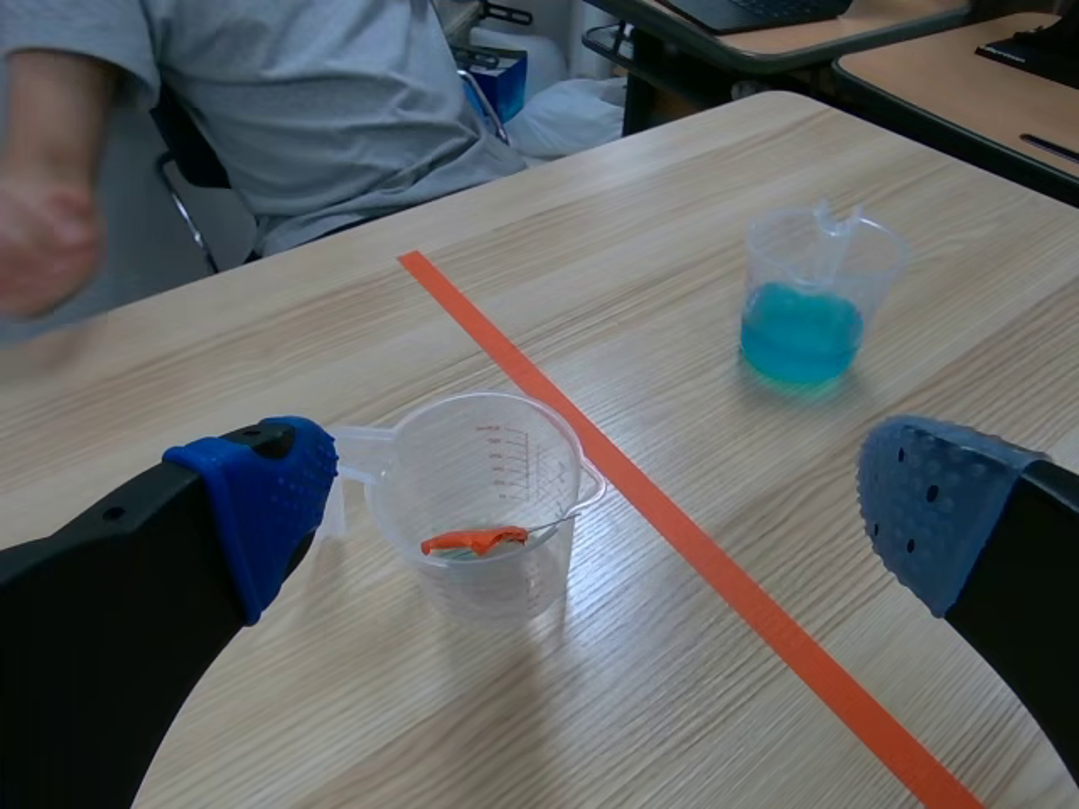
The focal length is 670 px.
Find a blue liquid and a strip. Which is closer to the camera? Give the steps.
Blue liquid: at (799, 337), depth ≈ 40.6 cm
Strip: at (852, 703), depth ≈ 30.1 cm
Compare the depths: 30.1 < 40.6
Answer: strip
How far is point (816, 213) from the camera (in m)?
0.436
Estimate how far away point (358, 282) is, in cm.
51.2
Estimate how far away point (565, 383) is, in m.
0.439
